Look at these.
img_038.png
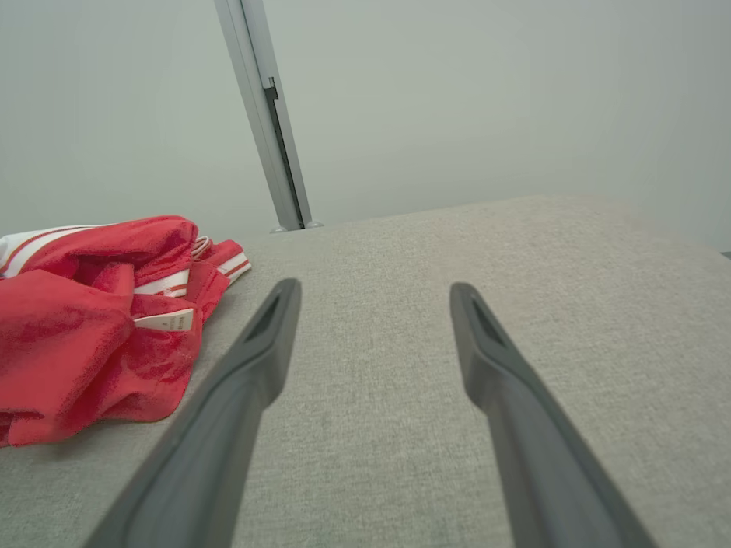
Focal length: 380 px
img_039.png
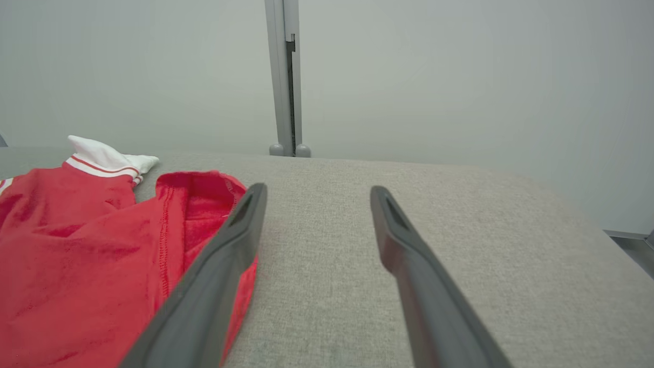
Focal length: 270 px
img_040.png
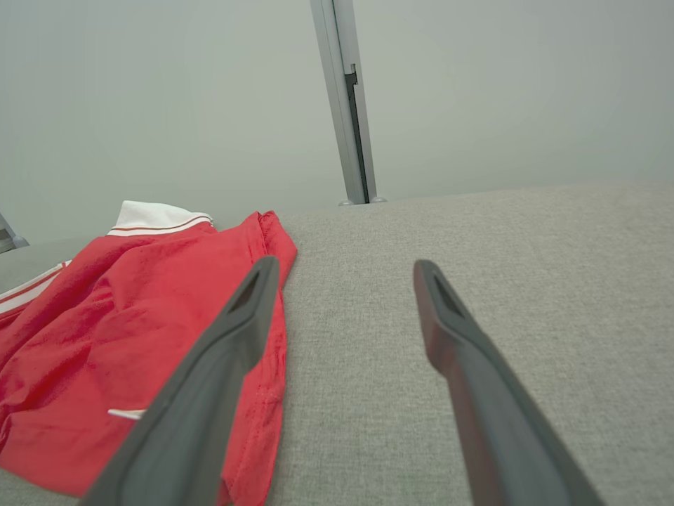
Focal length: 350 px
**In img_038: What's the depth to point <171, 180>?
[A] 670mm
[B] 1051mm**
A

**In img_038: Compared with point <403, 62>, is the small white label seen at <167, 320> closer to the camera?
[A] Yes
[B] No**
A

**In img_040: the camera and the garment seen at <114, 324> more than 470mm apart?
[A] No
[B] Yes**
A

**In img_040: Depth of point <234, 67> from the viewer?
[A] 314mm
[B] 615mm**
B

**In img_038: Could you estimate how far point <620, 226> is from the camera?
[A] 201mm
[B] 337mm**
B

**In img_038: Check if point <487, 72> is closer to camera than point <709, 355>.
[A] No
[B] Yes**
A

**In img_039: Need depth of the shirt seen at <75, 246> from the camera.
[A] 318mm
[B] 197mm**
B

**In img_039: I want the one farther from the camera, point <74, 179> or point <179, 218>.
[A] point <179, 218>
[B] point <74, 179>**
B

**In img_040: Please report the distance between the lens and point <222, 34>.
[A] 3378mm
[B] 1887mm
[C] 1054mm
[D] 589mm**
D

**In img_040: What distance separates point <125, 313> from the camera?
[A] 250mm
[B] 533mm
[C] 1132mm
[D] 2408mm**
A

